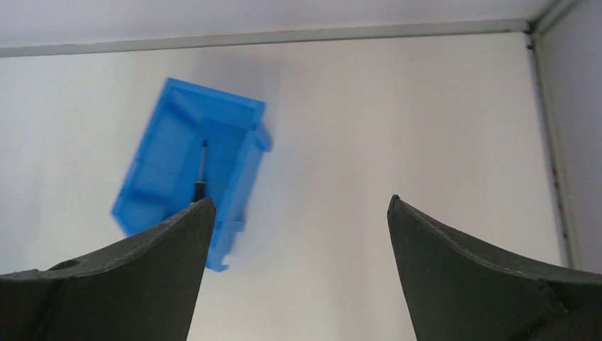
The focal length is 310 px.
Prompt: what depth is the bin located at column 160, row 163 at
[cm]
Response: 45.9 centimeters

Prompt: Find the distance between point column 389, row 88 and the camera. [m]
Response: 0.519 meters

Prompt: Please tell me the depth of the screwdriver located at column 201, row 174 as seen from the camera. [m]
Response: 0.512 meters

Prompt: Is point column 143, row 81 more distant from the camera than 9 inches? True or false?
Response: true

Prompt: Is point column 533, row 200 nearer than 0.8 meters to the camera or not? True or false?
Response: true

